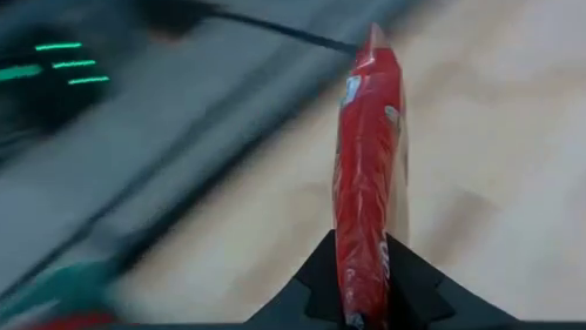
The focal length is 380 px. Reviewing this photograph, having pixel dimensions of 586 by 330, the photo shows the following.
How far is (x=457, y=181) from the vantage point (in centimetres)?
31.6

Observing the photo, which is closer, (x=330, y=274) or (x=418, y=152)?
(x=330, y=274)

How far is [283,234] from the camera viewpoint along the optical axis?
1.100ft

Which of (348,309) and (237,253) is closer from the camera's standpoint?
(348,309)

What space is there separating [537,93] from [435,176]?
137 millimetres

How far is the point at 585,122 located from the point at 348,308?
1.161ft

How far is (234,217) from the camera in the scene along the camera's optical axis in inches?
14.37

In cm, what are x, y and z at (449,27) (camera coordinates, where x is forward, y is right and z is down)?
(45.3, 18.9, -16.6)

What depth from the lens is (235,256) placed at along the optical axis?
336 mm

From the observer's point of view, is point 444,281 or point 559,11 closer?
point 444,281

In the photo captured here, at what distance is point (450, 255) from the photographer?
0.28 meters

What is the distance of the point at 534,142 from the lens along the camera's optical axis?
31.6cm

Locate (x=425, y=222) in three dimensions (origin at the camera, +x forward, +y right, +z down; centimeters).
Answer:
(30.1, 10.8, 4.7)

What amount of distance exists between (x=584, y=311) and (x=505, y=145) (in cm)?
15.0

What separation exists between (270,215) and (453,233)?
16.1 cm

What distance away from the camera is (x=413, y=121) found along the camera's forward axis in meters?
0.38

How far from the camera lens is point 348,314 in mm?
64

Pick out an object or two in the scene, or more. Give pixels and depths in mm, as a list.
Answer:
- bag (365, 302): 67 mm
